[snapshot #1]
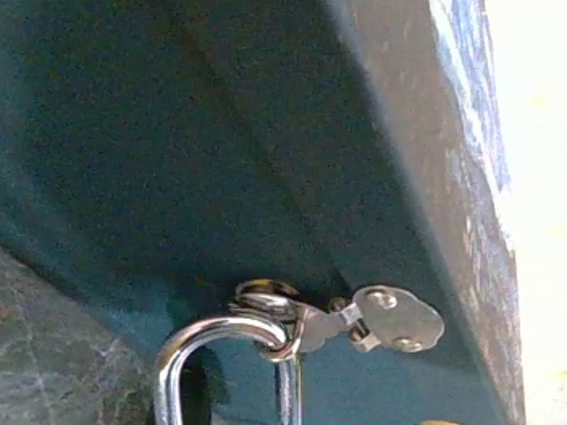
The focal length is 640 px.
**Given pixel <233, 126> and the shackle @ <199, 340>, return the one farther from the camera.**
the shackle @ <199, 340>

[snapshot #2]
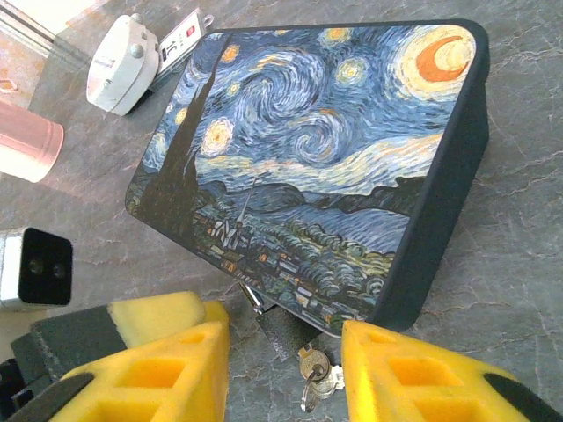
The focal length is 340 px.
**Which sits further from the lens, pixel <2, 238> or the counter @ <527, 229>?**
pixel <2, 238>

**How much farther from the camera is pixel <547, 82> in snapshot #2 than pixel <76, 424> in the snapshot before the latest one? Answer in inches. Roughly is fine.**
2 inches

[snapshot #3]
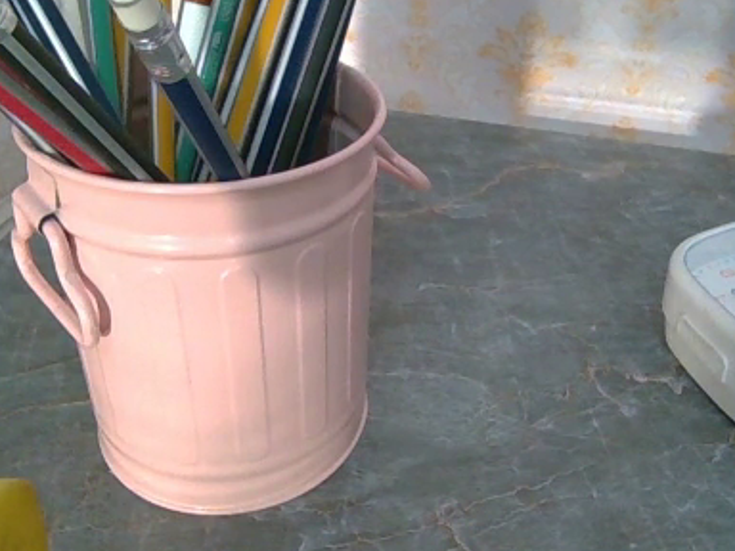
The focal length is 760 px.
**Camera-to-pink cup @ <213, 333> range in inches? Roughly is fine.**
roughly 8 inches

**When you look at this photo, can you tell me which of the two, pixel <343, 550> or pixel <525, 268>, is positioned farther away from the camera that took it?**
pixel <525, 268>

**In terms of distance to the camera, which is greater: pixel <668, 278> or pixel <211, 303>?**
pixel <668, 278>

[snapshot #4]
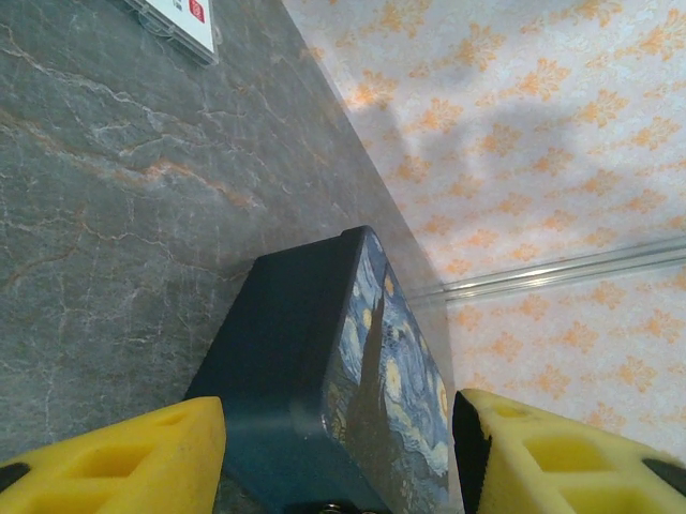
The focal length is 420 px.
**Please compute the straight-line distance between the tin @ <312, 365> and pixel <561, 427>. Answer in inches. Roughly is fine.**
roughly 4 inches

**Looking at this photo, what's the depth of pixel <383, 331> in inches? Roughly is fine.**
roughly 9 inches

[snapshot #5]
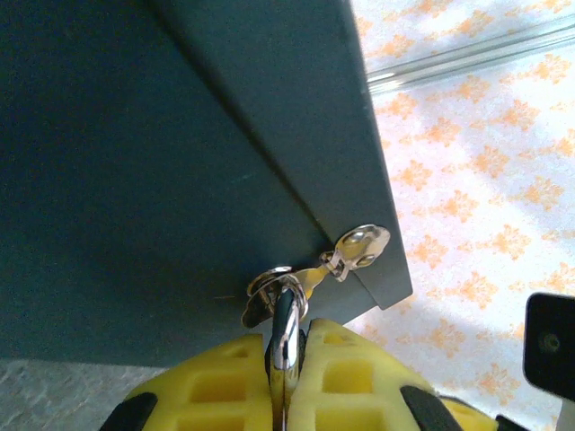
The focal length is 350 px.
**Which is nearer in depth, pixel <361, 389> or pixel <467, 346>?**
pixel <361, 389>

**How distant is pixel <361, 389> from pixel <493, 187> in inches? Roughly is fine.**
roughly 25 inches

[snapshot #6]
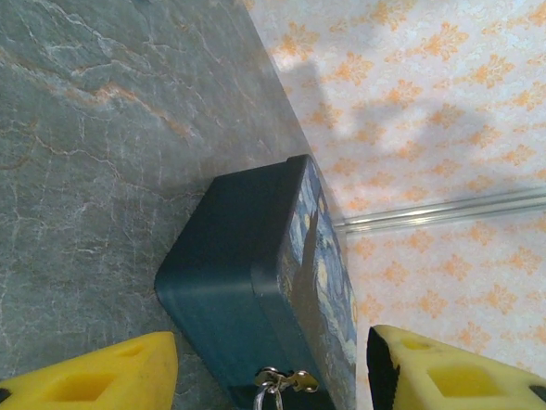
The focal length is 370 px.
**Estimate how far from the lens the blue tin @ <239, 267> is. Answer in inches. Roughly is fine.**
roughly 7 inches

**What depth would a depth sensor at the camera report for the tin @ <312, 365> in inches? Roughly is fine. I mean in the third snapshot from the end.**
roughly 6 inches

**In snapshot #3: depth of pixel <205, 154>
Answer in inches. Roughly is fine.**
roughly 6 inches

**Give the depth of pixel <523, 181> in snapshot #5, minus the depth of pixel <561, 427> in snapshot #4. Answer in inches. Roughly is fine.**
20 inches

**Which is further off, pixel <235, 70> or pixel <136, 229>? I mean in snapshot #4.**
pixel <235, 70>

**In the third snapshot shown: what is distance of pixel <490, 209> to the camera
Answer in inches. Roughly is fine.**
roughly 15 inches

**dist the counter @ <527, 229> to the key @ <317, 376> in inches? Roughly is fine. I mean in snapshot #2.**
roughly 5 inches

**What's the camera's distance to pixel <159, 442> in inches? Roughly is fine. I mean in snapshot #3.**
roughly 9 inches

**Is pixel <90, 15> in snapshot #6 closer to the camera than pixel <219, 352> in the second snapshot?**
no

